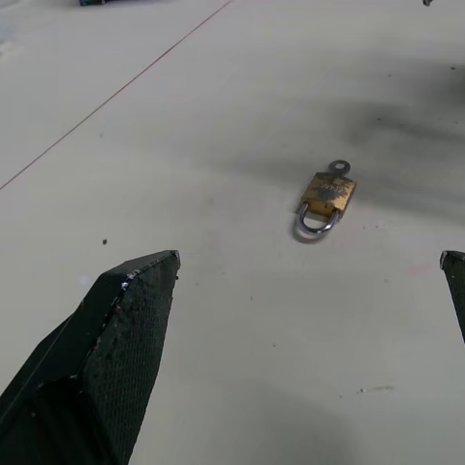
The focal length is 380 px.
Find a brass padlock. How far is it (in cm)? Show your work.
Location: (326, 198)
Endpoints: (307, 187), (346, 206)
Size in the image = √((346 - 307)² + (206 - 187)²) = 43 px
True size ≈ 2.4 cm
Depth = focal length × true size / size in the image = 380 × 2.4 / 43 = 21.2 cm
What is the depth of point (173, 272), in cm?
10.0
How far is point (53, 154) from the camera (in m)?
0.255
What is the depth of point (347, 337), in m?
0.153
